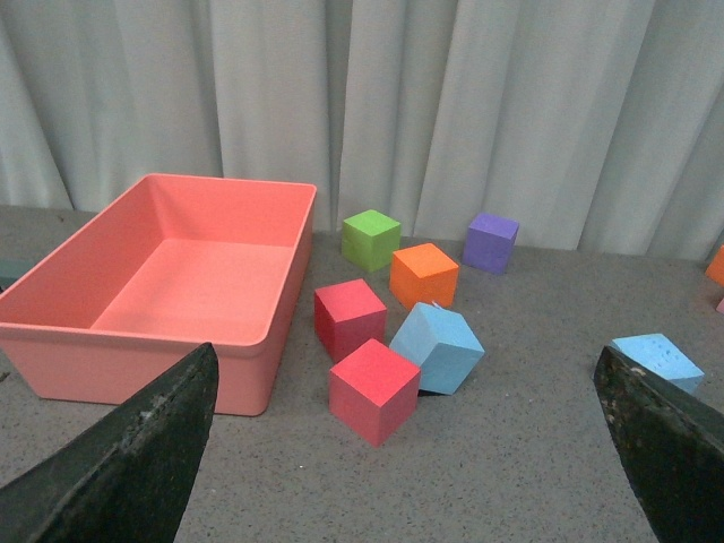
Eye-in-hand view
Q1. How far in front of the end effector tip, along its axis, is the block at <373, 384>? Use cm. No need to be exact.
A1. The block at <373, 384> is 21 cm ahead.

